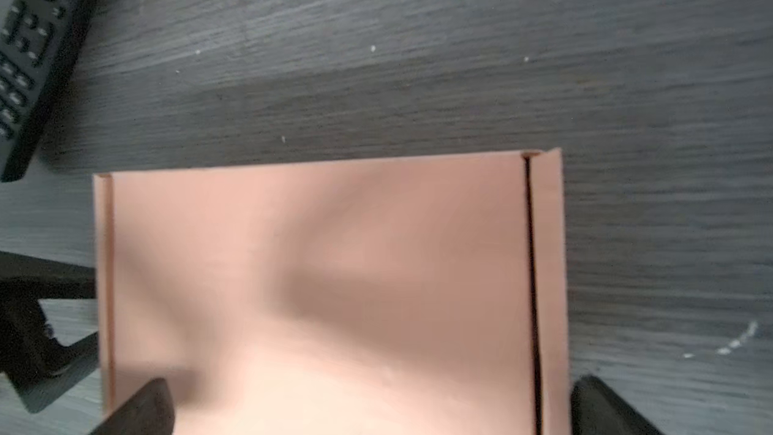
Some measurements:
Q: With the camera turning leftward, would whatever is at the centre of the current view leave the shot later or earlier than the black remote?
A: earlier
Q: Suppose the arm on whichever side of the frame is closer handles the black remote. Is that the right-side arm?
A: no
